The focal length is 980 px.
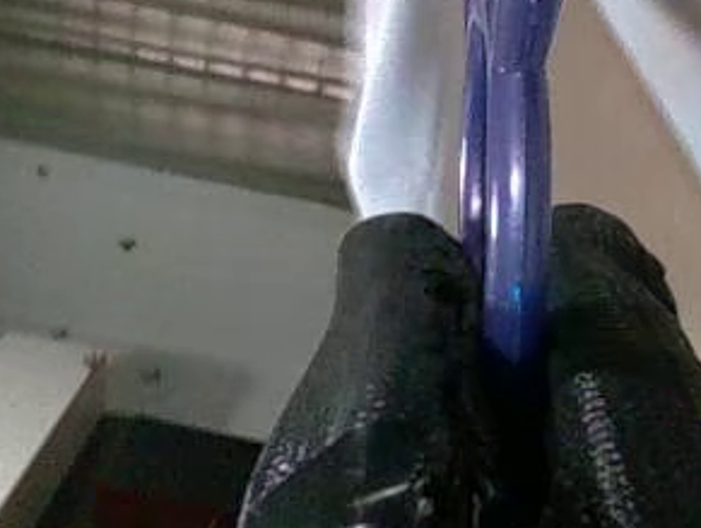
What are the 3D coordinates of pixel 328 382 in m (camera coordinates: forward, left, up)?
(0.069, 0.001, -0.008)

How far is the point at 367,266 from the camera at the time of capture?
0.08m

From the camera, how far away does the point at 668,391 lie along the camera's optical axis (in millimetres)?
66

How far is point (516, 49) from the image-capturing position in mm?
73

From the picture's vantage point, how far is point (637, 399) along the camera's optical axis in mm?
65

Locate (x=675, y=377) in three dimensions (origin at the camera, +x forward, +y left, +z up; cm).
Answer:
(6.8, -2.3, -0.8)

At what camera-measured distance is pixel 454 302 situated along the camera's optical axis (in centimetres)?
7.4

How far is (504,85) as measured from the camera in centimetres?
7.5

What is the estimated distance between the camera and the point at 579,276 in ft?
0.25

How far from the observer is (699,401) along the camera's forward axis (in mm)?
67

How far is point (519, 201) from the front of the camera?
7.3 cm

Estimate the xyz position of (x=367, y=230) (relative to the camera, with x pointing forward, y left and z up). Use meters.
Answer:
(0.087, -0.002, 0.003)
